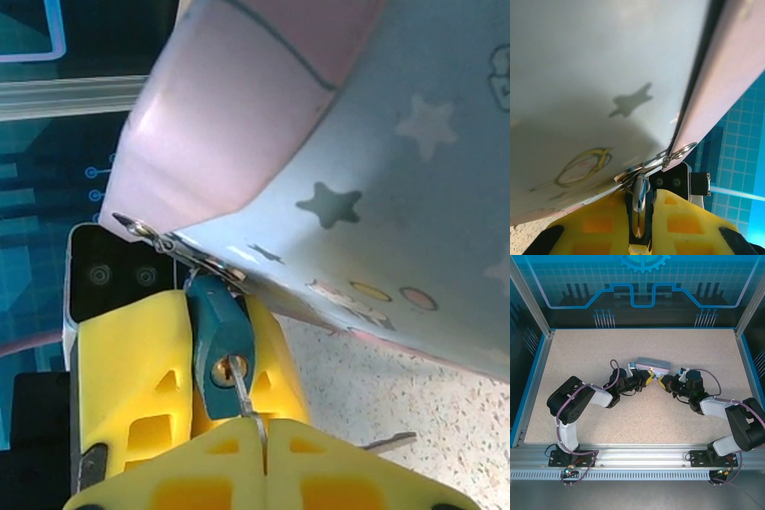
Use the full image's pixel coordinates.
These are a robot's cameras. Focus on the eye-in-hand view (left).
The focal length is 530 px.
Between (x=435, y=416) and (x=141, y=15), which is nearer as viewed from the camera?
(x=435, y=416)

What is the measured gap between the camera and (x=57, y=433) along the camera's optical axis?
0.171 m

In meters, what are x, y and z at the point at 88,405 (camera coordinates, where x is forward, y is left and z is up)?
(0.123, 0.039, -0.035)

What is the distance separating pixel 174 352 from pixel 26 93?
0.774 metres

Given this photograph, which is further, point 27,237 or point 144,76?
point 144,76

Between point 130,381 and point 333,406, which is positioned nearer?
point 130,381

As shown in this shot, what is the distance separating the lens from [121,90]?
0.812 m

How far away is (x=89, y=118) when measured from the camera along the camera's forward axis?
0.817m

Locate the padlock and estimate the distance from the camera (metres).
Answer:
(218,327), 0.109 metres

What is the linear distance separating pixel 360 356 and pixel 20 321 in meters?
0.572

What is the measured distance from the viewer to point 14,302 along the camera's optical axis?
0.738 m

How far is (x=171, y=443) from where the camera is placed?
128mm

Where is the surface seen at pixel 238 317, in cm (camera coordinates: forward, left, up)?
(11.1, 0.3, -1.3)

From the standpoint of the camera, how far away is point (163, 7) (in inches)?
26.51

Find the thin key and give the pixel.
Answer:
(245, 401)

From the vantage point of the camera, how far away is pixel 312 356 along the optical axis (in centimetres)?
39.0

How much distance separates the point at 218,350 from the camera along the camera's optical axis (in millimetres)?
111

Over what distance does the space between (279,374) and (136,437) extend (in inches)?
1.45

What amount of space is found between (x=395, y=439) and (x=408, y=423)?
2.0 cm

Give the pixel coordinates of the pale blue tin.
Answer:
(459, 153)
